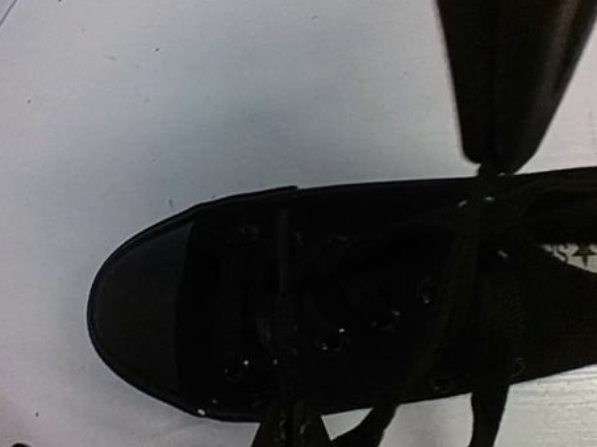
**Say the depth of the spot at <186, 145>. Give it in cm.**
23.5

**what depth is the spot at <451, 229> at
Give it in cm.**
11.8

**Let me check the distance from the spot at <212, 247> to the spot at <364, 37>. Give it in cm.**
14.7

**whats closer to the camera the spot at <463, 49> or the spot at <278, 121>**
spot at <463, 49>

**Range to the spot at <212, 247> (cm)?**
15.4

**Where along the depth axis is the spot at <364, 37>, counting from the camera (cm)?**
22.7

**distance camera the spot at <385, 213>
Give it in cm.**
14.7

